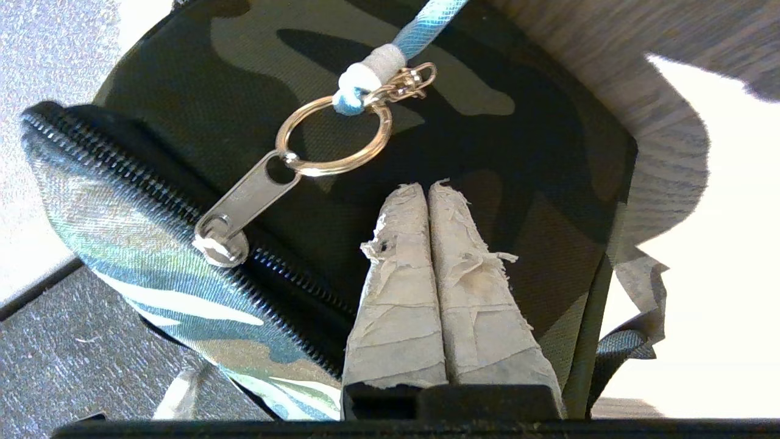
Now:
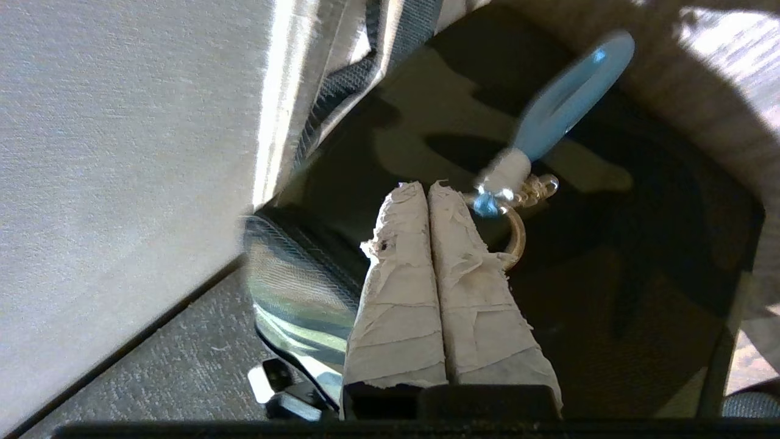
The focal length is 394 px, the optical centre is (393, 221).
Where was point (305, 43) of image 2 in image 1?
out of view
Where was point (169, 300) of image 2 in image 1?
[13, 286]
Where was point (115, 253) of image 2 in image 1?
out of view
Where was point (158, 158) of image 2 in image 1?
out of view
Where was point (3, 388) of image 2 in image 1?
out of view
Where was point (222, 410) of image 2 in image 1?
[90, 410]
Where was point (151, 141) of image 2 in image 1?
out of view
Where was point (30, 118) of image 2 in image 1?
out of view
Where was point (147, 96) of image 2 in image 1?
out of view
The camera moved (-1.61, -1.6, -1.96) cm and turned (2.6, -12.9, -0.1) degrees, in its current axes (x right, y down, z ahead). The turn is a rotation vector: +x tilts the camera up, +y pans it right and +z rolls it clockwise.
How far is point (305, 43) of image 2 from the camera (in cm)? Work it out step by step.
In image 1: out of view, so can't triangulate
Depth ~ 27.3 cm
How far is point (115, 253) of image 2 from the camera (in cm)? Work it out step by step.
In image 1: out of view, so can't triangulate
Depth ~ 33.8 cm
